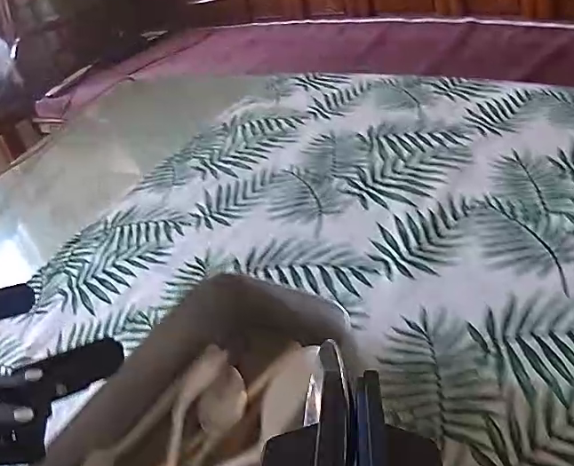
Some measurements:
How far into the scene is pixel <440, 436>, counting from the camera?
27.5 centimeters
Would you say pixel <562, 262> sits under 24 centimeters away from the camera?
No
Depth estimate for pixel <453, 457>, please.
26.2 centimeters
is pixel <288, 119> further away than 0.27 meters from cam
Yes
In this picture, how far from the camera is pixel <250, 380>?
34.2 centimeters
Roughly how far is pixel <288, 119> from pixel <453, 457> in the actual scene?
47.7 centimeters
